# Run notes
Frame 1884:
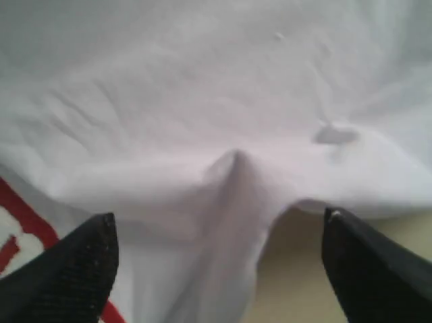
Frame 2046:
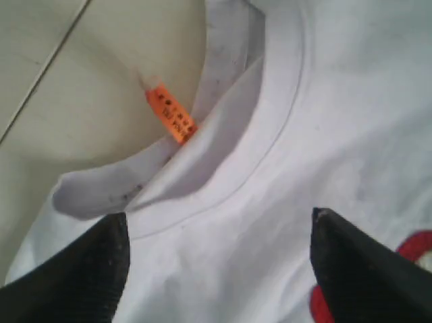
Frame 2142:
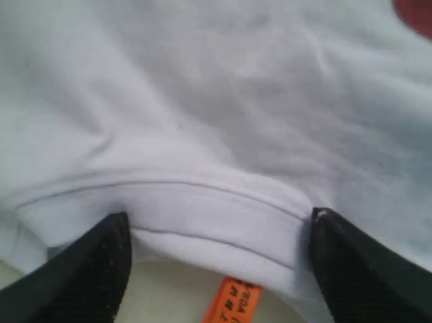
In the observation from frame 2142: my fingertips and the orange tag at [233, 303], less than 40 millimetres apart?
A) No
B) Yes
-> B) Yes
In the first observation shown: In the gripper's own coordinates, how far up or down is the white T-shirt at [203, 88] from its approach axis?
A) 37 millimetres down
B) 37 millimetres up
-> B) 37 millimetres up
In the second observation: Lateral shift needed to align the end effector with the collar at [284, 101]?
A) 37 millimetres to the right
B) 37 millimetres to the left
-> A) 37 millimetres to the right
